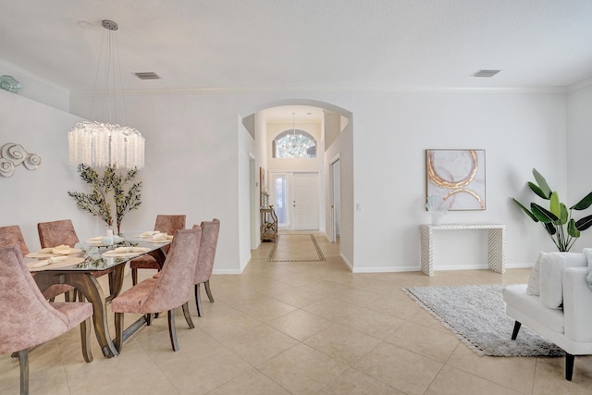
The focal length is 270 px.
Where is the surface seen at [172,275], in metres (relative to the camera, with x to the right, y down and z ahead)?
(-0.99, 0.62, 2.16)

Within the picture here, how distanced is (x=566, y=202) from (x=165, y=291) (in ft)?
19.8

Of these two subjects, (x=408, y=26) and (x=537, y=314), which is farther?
(x=408, y=26)

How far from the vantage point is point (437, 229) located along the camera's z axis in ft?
14.1

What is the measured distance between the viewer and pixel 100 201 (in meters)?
4.20

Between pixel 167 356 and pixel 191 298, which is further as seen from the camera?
pixel 191 298

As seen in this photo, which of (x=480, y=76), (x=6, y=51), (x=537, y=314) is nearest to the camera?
(x=537, y=314)

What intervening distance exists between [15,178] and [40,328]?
8.25 ft

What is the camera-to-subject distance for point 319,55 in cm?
335

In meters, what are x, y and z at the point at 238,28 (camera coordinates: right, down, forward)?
(-0.59, -1.73, 2.76)

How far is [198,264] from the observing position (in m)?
2.82

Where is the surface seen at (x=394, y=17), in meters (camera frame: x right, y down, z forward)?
(0.95, -1.74, 2.60)

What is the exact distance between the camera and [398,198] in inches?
173

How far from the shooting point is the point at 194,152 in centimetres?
439

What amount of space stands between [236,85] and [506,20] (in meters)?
3.39

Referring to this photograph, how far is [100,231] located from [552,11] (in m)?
6.37

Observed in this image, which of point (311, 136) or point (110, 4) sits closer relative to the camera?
point (110, 4)

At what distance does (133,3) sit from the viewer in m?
2.35

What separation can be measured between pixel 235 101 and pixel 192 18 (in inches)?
70.9

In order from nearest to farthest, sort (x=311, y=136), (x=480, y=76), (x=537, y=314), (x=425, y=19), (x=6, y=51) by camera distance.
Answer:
(x=537, y=314) → (x=425, y=19) → (x=6, y=51) → (x=480, y=76) → (x=311, y=136)

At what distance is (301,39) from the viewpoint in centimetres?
298

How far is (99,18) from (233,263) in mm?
3434

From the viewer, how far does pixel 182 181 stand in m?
4.39
